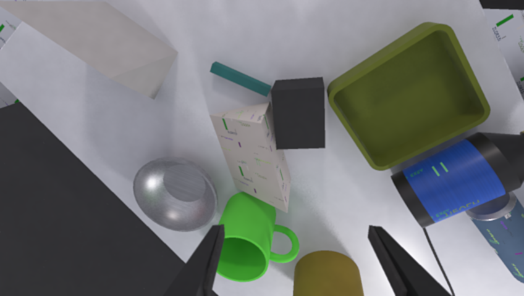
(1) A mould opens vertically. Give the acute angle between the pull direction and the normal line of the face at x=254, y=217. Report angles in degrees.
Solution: 90
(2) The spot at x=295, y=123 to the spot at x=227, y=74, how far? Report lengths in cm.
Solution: 9.9
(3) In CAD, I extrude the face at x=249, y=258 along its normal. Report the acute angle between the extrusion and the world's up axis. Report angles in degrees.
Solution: 90
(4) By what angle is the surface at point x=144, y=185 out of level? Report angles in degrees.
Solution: 60
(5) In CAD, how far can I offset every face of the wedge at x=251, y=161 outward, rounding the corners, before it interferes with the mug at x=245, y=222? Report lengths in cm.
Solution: 0.9
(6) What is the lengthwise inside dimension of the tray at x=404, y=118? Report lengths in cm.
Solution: 12.0
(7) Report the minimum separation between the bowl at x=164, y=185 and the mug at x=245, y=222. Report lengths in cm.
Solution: 0.9
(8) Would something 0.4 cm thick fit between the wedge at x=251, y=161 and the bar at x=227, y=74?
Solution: Yes
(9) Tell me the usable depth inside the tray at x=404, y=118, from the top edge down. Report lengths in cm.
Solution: 2.8
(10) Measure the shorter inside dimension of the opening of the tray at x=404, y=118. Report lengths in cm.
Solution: 10.6
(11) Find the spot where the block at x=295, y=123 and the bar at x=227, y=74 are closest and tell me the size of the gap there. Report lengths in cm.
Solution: 0.5
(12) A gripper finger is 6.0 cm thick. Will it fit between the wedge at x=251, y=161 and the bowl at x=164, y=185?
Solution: No
